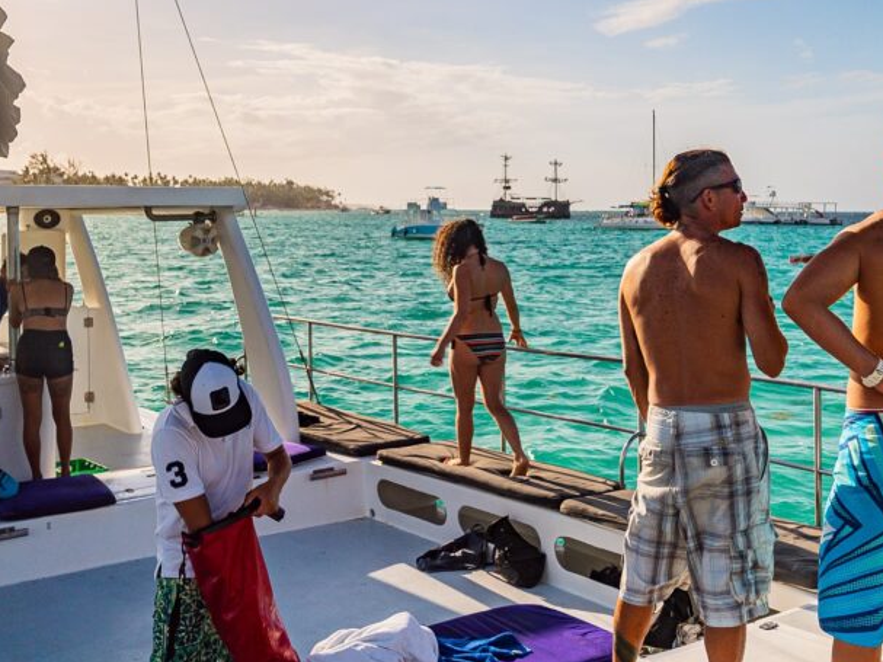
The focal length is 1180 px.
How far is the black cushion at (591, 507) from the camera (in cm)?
558.2
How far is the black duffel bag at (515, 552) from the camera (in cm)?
575.4
